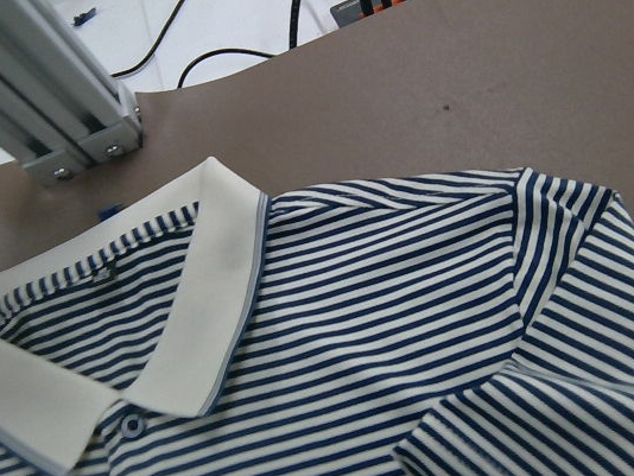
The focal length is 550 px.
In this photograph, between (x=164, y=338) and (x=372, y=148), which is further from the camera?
(x=372, y=148)

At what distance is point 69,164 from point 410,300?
196 mm

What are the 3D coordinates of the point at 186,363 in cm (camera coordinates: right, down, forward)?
(-5.8, 5.6, 24.2)

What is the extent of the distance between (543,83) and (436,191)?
0.261 ft

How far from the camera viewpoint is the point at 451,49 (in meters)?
0.292

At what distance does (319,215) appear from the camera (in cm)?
26.0

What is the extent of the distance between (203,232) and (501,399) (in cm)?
15.2

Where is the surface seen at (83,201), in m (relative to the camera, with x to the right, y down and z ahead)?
(-0.130, -0.020, 0.302)

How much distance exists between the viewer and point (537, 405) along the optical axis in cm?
19.1

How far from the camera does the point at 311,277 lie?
25.3 cm

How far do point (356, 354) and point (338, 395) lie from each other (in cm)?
1.9

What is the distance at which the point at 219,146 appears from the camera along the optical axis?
299 millimetres

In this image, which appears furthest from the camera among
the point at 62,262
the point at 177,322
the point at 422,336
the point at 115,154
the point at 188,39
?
the point at 188,39

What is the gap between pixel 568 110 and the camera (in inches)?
10.36

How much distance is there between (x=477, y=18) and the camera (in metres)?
0.296

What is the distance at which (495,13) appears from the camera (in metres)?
0.295

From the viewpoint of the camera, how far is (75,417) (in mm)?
243

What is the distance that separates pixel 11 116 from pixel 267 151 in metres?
0.125

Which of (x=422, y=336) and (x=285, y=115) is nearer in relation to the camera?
(x=422, y=336)

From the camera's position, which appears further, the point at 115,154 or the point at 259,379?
the point at 115,154

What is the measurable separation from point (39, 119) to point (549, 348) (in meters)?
0.252

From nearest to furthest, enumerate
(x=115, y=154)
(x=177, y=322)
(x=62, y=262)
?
1. (x=177, y=322)
2. (x=62, y=262)
3. (x=115, y=154)

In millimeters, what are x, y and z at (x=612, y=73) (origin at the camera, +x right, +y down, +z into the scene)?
(142, -79, 266)
